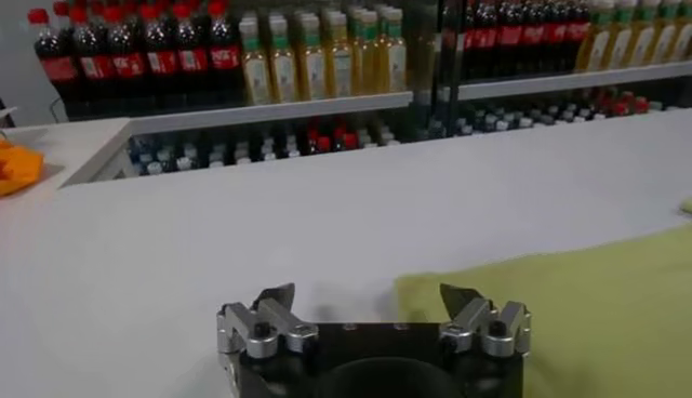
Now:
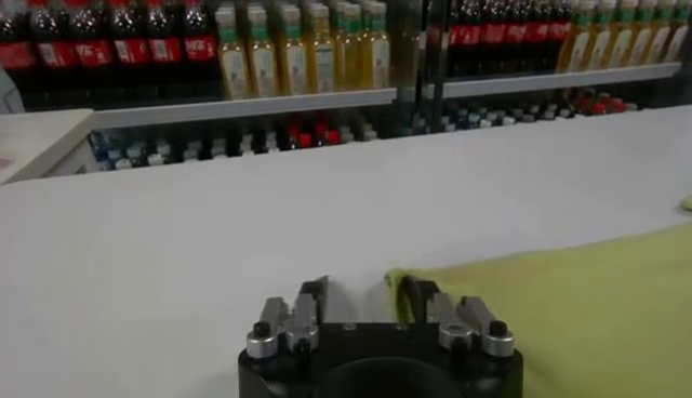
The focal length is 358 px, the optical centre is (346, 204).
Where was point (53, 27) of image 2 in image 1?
[93, 42]
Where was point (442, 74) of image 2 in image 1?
[457, 77]
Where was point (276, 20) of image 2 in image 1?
[296, 28]
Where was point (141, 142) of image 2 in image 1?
[169, 146]
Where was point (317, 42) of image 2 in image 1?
[335, 49]
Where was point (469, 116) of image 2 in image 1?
[486, 117]
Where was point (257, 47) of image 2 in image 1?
[278, 55]
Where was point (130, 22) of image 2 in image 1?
[161, 35]
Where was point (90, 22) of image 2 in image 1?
[126, 36]
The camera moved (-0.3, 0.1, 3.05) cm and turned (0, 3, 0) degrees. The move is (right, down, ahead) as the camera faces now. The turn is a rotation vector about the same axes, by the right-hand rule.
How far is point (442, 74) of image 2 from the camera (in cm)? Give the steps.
Same point in image 1: (457, 77)
Lens distortion: small
Corrected for the turn = (457, 77) rotated by (0, -3, 0) degrees = (437, 79)
Disparity in x = 437 - 442 = -5 px, too small to triangulate
Estimated depth ≈ 85.2 cm
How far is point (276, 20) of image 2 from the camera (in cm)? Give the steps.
Same point in image 1: (296, 28)
Lens distortion: small
Corrected for the turn = (296, 28) rotated by (0, -3, 0) degrees = (277, 26)
Disparity in y = 26 - 20 = 6 px, too small to triangulate
Estimated depth ≈ 83.5 cm
